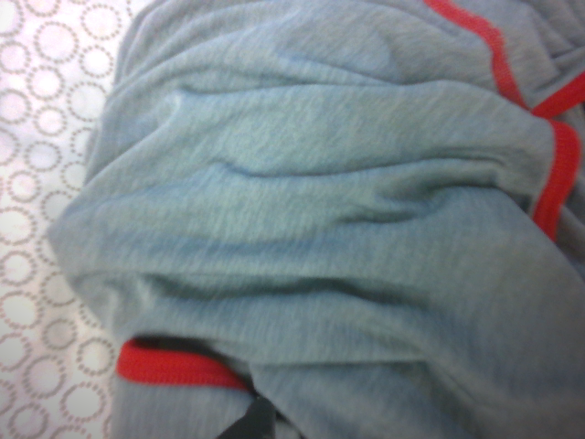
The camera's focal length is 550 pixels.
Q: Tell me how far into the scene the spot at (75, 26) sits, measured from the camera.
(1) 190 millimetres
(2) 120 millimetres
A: (1)
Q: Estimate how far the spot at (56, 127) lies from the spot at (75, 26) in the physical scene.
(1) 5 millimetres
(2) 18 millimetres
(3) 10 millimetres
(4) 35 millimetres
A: (4)
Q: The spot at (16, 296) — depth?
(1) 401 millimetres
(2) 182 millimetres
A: (2)
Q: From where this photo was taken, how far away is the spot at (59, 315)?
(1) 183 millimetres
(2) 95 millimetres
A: (1)
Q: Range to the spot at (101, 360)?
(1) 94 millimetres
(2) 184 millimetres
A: (2)
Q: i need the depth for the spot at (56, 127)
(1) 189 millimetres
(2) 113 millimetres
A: (1)
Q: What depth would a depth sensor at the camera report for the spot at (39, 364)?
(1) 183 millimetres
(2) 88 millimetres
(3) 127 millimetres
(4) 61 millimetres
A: (1)
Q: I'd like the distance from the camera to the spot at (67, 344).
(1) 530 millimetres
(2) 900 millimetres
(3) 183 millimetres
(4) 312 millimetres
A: (3)
